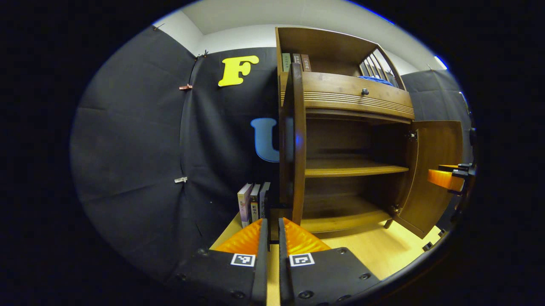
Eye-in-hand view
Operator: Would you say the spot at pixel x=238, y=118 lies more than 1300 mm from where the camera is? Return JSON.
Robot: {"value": false}
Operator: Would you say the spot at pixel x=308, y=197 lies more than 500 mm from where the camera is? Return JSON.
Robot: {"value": true}
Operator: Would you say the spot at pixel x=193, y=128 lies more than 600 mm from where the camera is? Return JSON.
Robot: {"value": true}
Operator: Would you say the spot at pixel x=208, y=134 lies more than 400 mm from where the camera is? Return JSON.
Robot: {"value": true}
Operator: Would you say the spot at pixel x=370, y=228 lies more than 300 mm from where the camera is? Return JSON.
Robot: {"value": true}
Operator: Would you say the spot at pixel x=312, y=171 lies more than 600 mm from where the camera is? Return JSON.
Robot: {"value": false}
